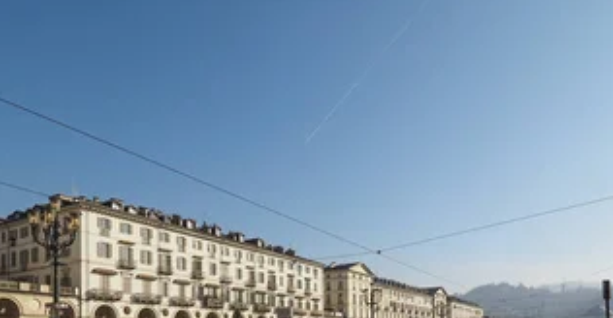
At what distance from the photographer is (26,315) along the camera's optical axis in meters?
63.1

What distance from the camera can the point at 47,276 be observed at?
232 feet

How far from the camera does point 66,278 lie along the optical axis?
6981cm

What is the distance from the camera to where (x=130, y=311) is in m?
75.1

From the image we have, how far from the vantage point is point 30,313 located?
209 feet

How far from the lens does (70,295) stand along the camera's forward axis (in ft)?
222

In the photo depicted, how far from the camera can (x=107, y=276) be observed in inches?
2858

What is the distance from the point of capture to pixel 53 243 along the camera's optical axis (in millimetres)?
33623

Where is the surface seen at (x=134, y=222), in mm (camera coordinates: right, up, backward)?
(-17401, -6430, -77342)

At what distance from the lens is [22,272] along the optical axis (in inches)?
2920
